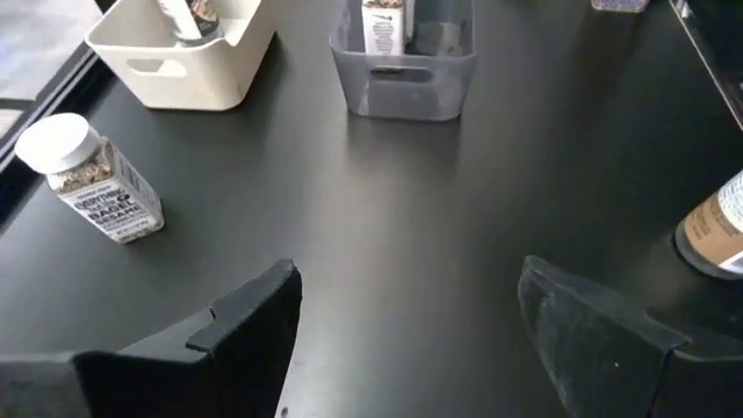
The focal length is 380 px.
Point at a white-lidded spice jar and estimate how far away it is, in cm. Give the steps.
Position in the image: (94, 180)
Opposite edges: (68, 203), (120, 152)
Span in pixels = sqrt((120 - 68)^2 + (203 - 152)^2) = 73 px
Real span ≈ 5.2 cm
Distance from the camera = focal length * real span / span in pixels = 380 * 5.2 / 73 = 27.1 cm
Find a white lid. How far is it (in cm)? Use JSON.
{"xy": [58, 143], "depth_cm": 25.1}
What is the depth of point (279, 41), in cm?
49.2
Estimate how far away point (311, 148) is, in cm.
38.4
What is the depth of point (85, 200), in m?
0.278
